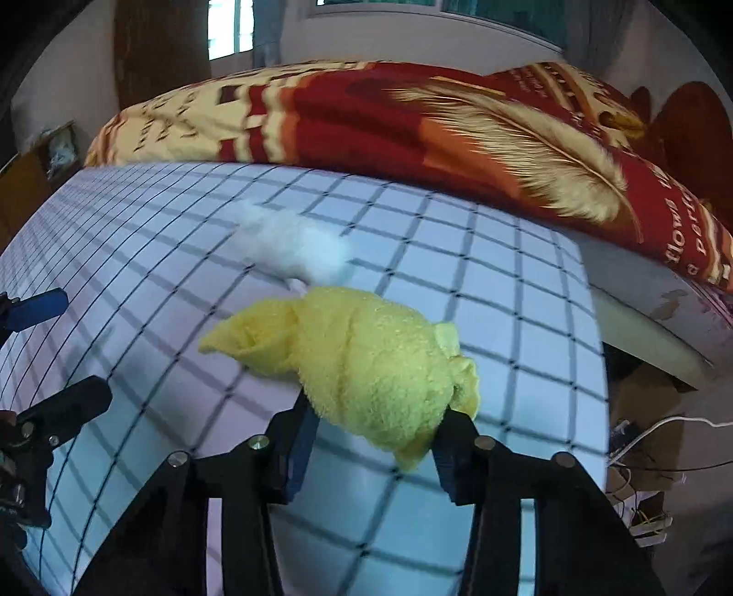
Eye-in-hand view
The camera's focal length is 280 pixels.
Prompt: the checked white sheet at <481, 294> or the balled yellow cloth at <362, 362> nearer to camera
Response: the balled yellow cloth

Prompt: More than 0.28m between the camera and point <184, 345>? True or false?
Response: false

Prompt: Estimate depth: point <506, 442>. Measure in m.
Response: about 0.118m

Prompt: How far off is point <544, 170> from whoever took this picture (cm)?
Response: about 22.5cm

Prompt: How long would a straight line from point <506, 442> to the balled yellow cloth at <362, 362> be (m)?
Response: about 0.090m

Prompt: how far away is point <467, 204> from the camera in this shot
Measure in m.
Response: about 0.252m

